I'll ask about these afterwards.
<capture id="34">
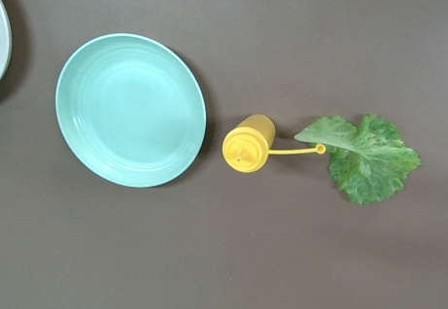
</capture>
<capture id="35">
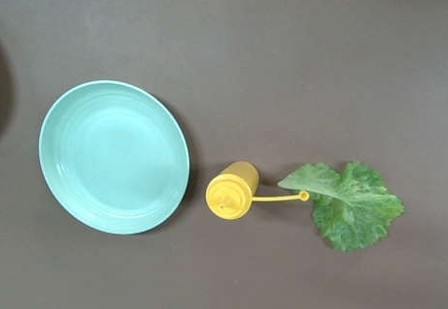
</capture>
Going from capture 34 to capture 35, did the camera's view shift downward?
no
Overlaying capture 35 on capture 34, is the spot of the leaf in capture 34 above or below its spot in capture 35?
above
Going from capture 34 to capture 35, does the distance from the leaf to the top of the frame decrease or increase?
increase
